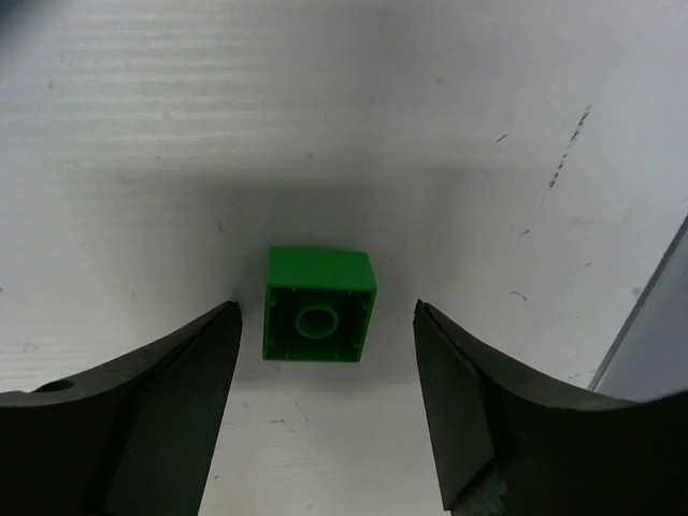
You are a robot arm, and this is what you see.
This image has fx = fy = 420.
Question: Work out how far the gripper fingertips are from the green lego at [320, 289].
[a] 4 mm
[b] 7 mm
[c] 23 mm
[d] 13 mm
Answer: c

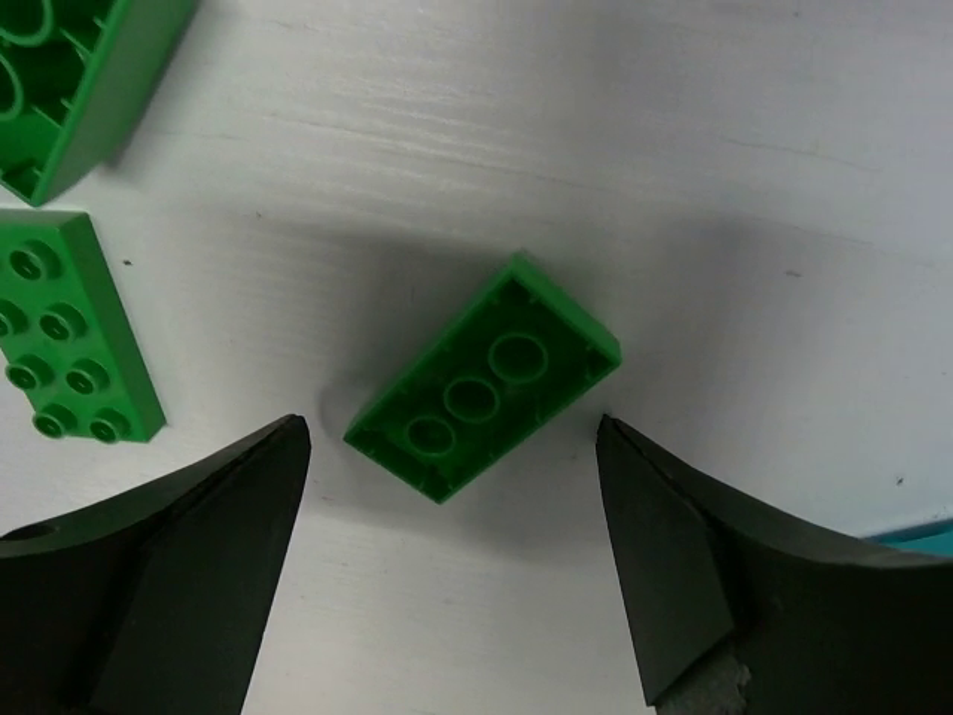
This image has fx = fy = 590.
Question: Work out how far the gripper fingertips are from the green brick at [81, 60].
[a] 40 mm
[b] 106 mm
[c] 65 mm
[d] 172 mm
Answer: b

